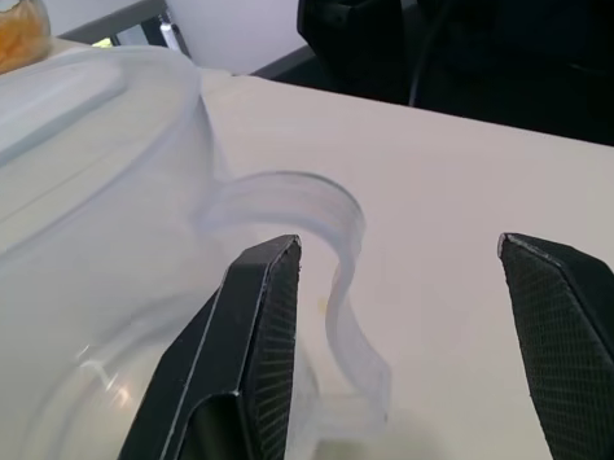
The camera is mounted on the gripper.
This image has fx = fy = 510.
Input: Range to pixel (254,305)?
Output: Roughly 71 mm
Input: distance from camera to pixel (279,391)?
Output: Roughly 73 mm
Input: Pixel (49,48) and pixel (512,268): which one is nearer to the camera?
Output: Pixel (512,268)
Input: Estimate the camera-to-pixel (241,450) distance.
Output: Roughly 62 mm
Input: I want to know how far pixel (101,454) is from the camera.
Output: Roughly 164 mm
